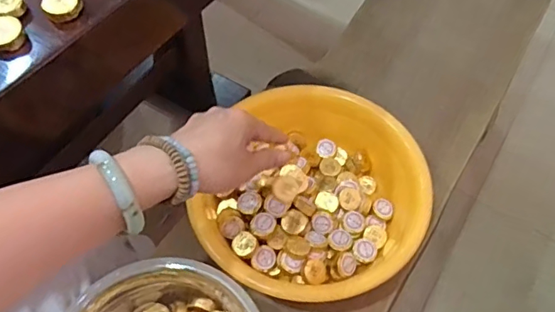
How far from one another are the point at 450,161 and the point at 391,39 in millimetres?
258

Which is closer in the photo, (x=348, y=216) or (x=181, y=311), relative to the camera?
(x=181, y=311)

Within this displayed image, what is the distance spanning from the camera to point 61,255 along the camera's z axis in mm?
339

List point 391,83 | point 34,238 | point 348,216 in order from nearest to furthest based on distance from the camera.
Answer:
point 34,238 → point 348,216 → point 391,83

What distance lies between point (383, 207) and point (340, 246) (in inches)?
3.11

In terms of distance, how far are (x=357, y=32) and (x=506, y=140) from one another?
26.18 inches

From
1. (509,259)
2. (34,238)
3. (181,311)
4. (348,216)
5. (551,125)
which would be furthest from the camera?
(551,125)

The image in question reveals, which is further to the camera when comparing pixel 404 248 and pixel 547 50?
pixel 547 50

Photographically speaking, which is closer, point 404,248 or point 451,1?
point 404,248

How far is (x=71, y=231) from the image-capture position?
33.3 cm

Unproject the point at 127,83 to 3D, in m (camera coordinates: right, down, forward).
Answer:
(-0.315, -0.154, 1.059)

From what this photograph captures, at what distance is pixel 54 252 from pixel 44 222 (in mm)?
23

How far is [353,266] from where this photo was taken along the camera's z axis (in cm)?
58.9

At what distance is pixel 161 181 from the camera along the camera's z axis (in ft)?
1.17

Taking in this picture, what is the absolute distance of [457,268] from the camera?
107.0 cm

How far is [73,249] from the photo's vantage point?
0.34m

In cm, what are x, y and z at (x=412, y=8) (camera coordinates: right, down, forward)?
(24.8, -27.1, 89.8)

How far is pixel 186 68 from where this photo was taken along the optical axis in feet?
4.04

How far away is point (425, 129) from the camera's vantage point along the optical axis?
2.473ft

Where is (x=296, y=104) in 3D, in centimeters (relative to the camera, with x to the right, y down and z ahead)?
(2.6, -7.0, 67.1)

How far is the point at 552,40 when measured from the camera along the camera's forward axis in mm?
1502

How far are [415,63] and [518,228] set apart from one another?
0.50m

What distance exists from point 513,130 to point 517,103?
0.07m
